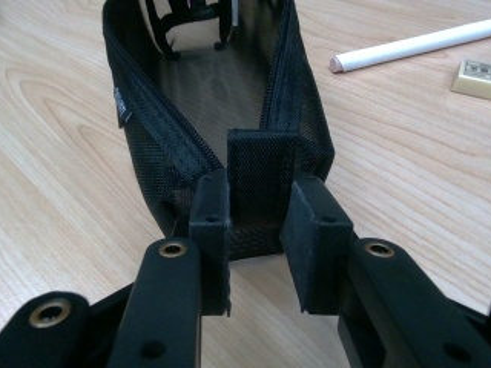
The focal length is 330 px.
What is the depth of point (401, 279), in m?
0.062
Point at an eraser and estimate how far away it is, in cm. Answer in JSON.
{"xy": [487, 80], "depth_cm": 20.8}
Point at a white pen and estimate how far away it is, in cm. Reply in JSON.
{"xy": [358, 59], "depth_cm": 23.7}
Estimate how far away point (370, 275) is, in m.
0.064
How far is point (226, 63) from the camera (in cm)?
25.6
